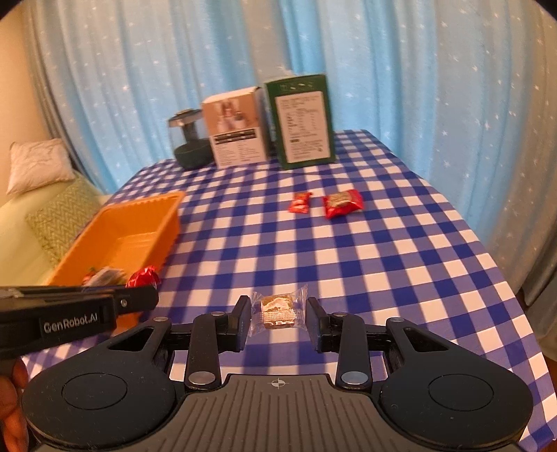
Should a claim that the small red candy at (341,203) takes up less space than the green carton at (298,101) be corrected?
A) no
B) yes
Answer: A)
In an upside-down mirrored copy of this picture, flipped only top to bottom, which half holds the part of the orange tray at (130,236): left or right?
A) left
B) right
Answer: A)
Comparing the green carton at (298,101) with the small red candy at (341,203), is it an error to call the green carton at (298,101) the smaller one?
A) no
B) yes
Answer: B)
